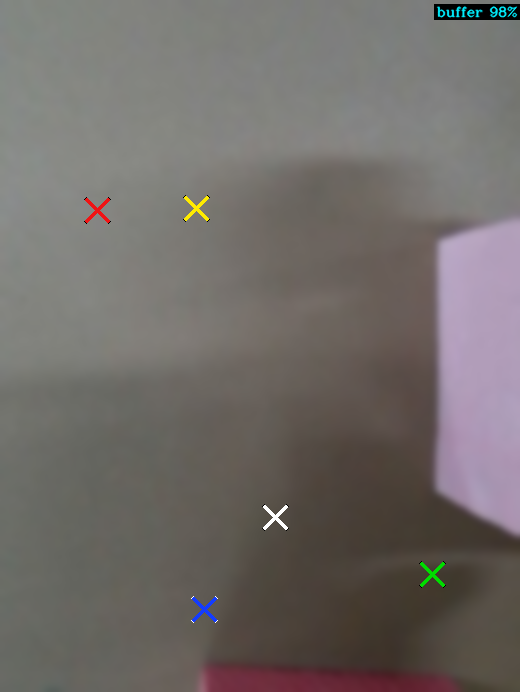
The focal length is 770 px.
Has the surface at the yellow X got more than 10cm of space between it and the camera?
Yep.

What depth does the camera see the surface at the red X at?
17.3cm.

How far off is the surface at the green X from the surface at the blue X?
5.4cm.

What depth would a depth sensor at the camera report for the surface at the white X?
17.9cm.

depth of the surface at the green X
18.3cm.

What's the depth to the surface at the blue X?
17.7cm.

